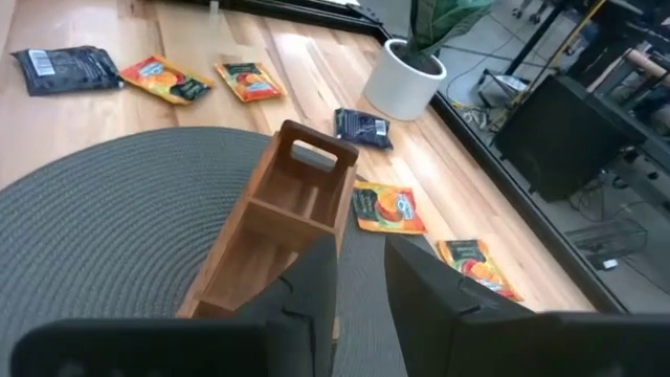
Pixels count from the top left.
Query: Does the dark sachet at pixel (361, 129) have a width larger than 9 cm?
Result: Nope
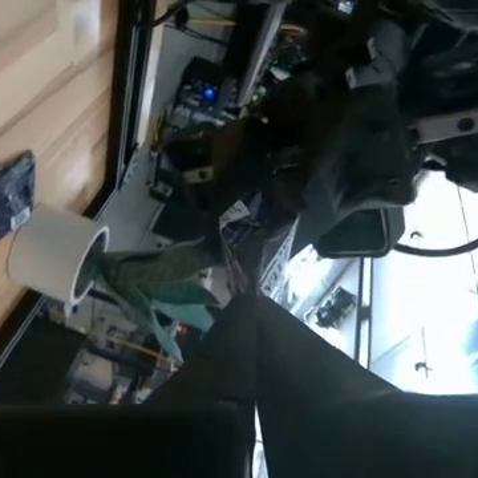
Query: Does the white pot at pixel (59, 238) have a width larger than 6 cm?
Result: Yep
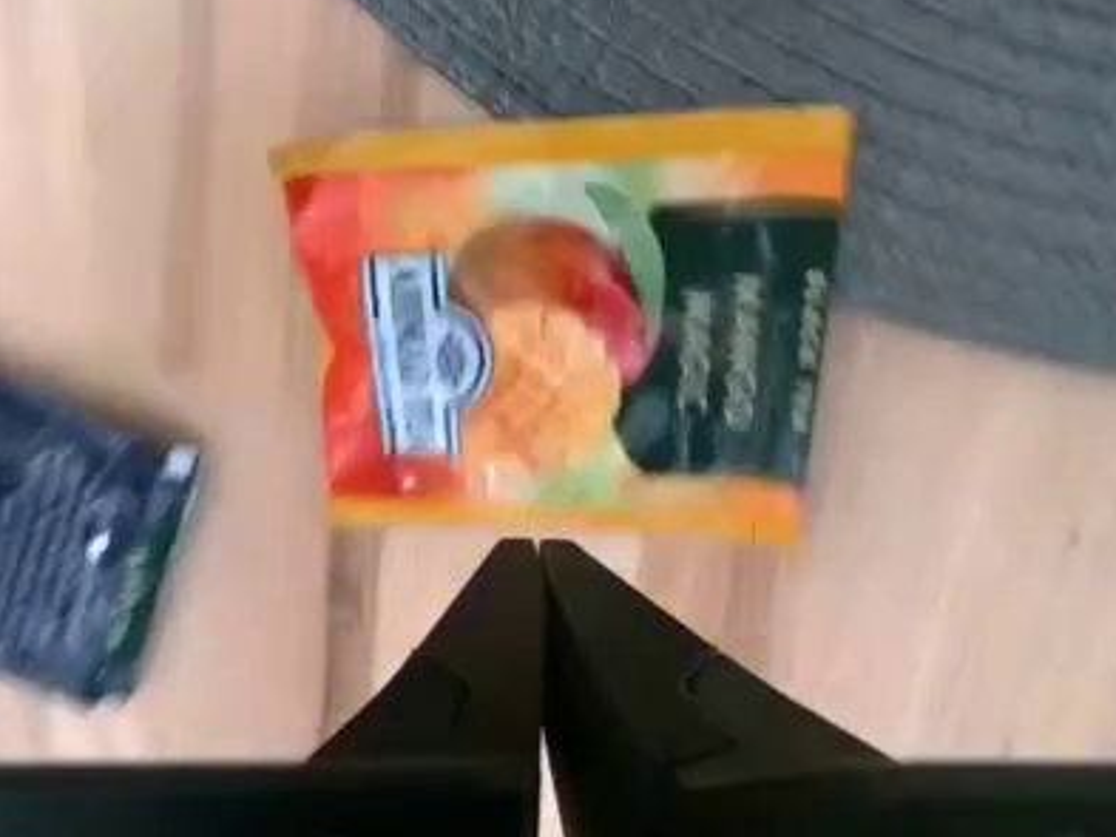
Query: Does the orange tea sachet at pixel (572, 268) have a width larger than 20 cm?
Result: Nope
